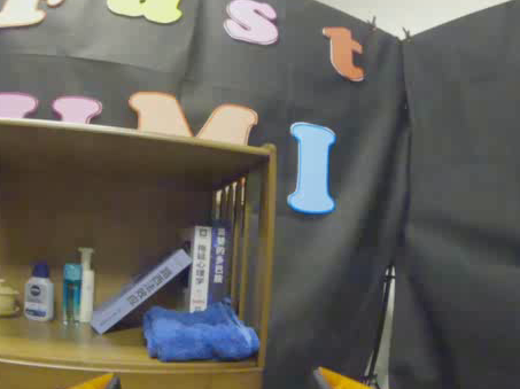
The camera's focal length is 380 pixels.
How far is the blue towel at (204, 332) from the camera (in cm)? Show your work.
True span ≈ 15.7 cm
Edge pixels: (146, 338), (250, 328)
Span in pixels = √((250 − 146)² + (338 − 328)²) = 104 px
Distance = focal length × true span / span in pixels = 380 × 15.7 / 104 = 57.4 cm
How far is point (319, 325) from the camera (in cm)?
104.6
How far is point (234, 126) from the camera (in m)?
0.944
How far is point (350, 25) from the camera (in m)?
1.125
